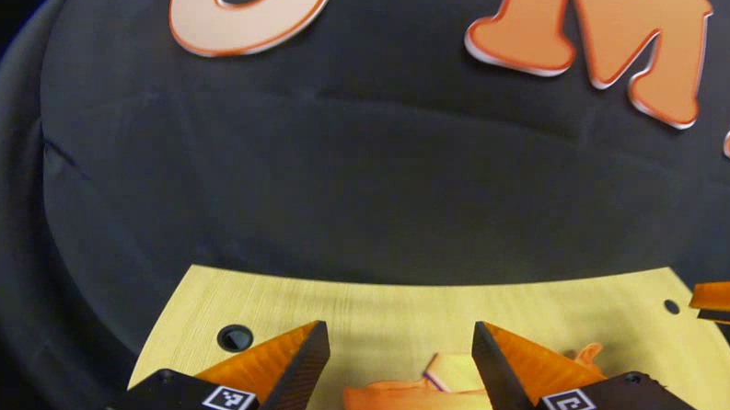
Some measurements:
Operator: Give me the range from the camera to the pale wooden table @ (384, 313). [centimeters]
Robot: About 41.4 cm from the camera.
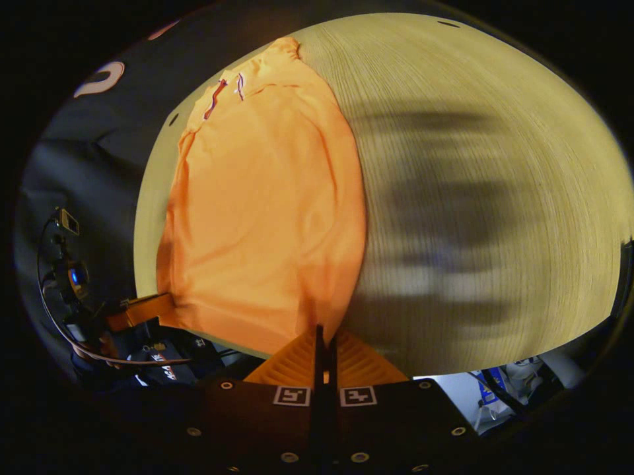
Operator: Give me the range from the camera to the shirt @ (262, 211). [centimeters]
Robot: About 18.0 cm from the camera.
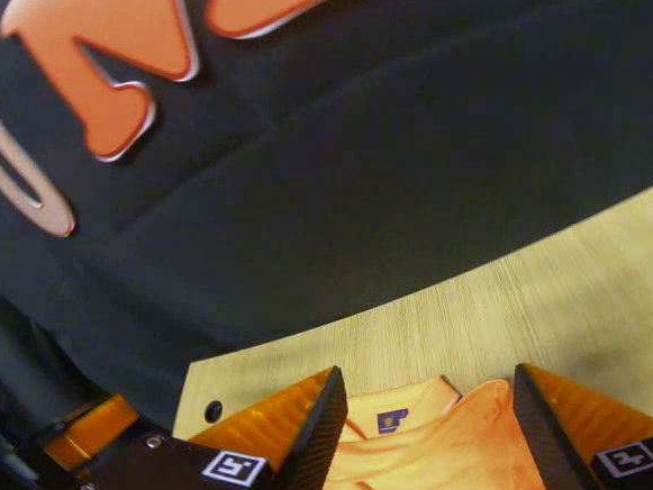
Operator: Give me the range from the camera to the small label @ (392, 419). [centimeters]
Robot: About 33.0 cm from the camera.
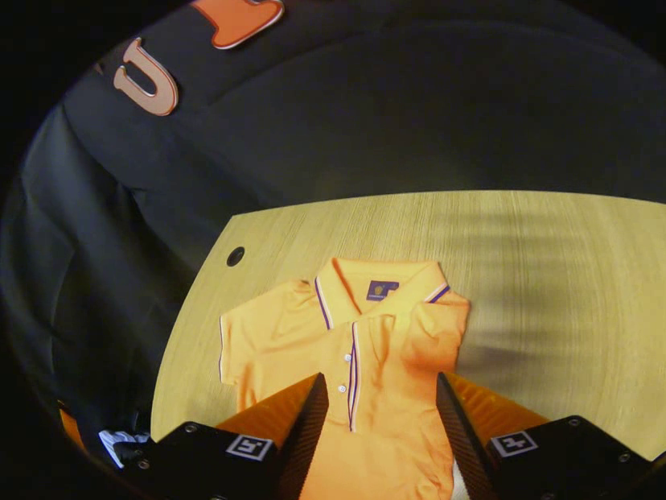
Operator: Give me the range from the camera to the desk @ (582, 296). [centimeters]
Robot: About 18.0 cm from the camera.
